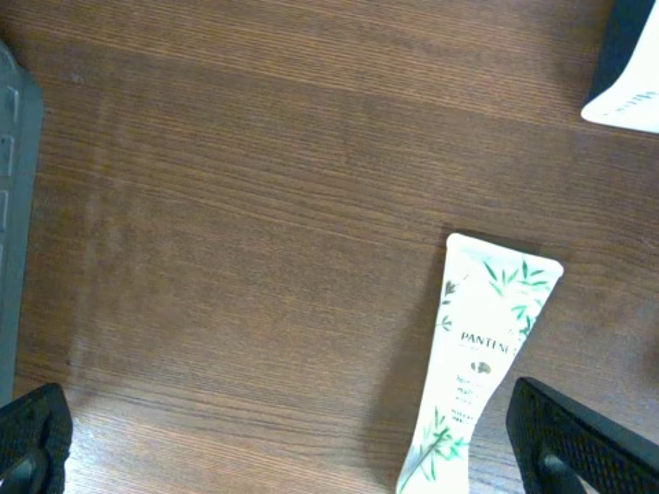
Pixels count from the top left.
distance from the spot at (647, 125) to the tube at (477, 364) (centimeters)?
approx. 19.8 centimeters

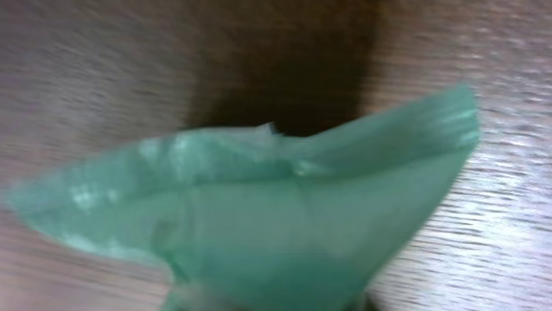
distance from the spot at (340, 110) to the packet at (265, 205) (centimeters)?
approx. 3.2 centimeters

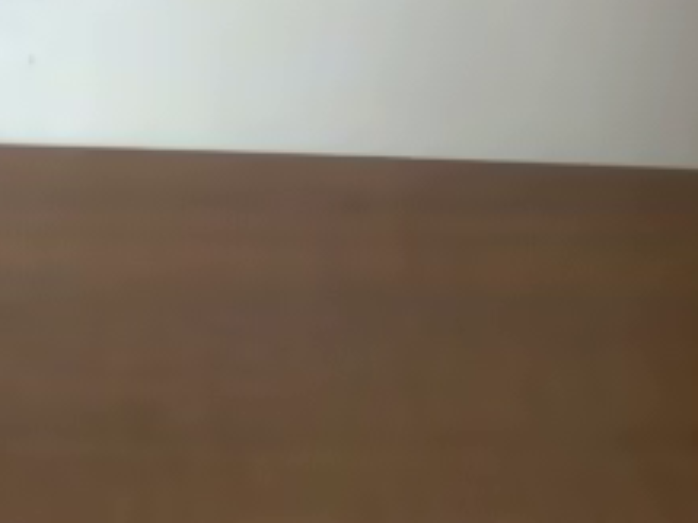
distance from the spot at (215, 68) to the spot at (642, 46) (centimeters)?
approx. 25.6 centimeters

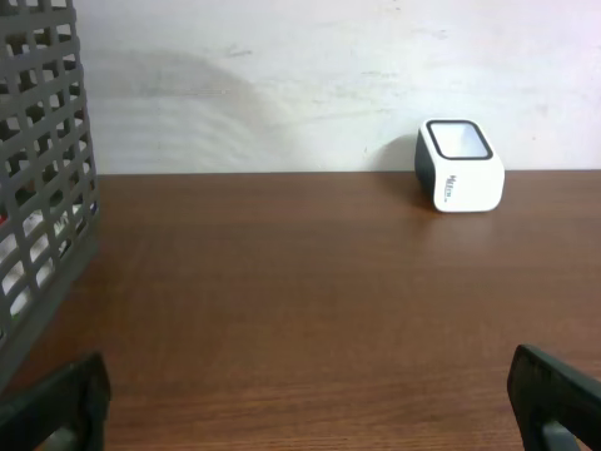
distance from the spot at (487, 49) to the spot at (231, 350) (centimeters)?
approx. 52.1 centimeters

